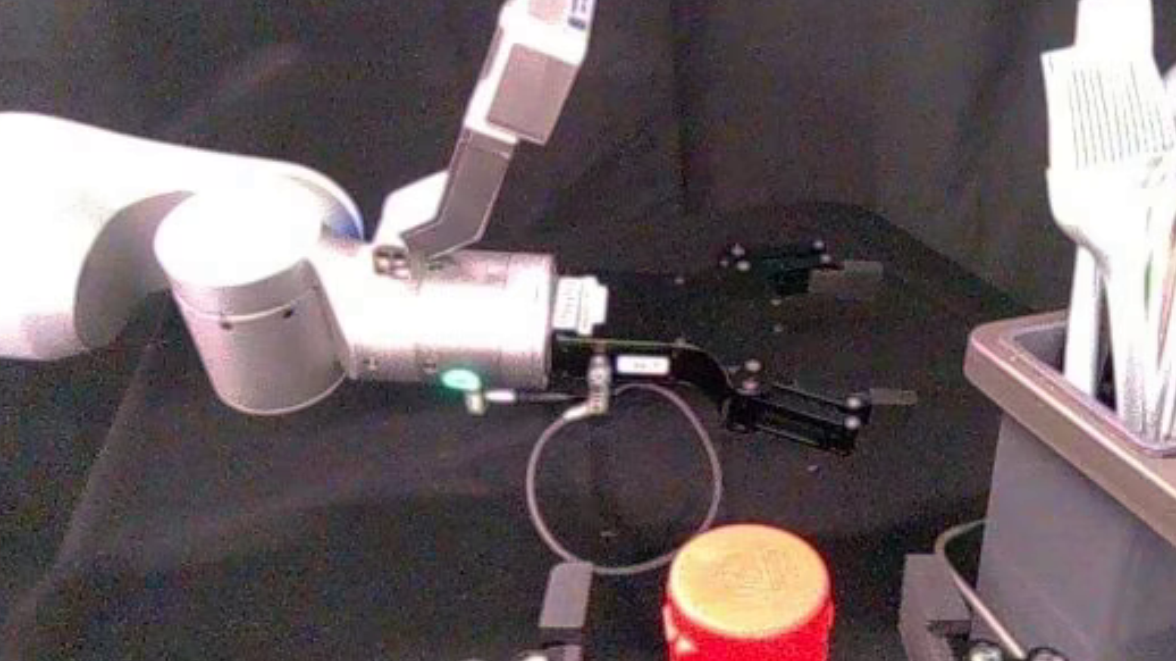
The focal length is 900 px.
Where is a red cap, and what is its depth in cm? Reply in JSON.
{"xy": [748, 600], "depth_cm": 15.4}
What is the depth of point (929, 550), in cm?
41.5
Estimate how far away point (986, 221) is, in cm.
88.2
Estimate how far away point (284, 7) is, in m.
0.698
